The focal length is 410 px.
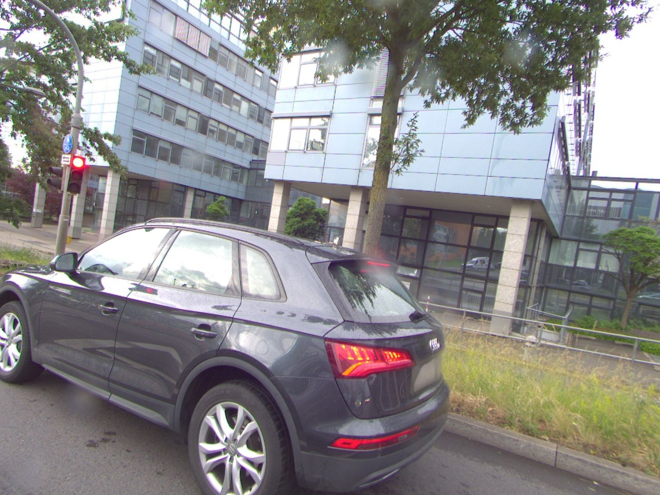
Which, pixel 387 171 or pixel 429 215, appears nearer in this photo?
pixel 387 171

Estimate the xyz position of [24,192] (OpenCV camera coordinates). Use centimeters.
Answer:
(-3517, -607, 4575)

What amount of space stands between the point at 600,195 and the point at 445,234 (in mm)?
12192

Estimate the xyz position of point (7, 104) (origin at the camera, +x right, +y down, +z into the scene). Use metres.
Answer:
(-9.38, -3.98, 11.57)

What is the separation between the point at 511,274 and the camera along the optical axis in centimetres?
1655

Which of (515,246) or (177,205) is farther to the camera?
(177,205)

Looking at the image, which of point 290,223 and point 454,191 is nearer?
point 454,191

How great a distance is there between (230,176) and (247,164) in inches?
110

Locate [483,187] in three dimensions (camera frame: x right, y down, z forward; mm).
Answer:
(6189, -2335, 16822)

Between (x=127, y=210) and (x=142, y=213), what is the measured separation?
92.0 inches

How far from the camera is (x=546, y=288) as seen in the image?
29.0m

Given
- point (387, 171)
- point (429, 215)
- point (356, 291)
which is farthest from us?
point (429, 215)

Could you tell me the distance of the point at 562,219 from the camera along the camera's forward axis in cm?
2876

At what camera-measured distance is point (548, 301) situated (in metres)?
28.9

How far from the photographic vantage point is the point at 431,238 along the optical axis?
79.6 feet

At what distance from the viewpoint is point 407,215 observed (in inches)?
987

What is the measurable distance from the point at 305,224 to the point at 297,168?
309 inches

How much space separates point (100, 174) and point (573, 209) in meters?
42.7

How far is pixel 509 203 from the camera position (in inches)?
707

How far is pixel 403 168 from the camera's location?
20.5 ft

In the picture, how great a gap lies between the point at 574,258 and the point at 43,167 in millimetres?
30402

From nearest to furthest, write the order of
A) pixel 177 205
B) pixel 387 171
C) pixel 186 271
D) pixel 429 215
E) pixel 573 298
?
pixel 186 271, pixel 387 171, pixel 429 215, pixel 573 298, pixel 177 205

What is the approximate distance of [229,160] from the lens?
41.6 metres
